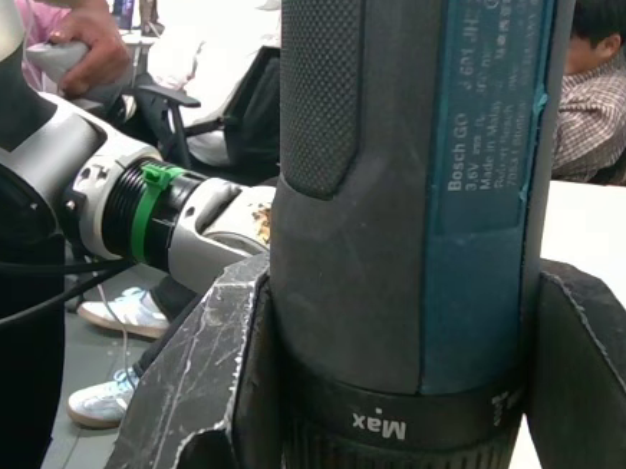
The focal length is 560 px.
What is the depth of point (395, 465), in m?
0.075
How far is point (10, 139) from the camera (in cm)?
27.3
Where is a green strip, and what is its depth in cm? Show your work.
Pixel: (157, 177)
Edges: (131, 243), (164, 169)
Apparent size = √((164 - 131)² + (243 - 169)²) = 81 px
Physical size ≈ 4.1 cm
Distance from the camera = focal length × physical size / apparent size = 560 × 4.1 / 81 = 28.3 cm
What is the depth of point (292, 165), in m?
0.070
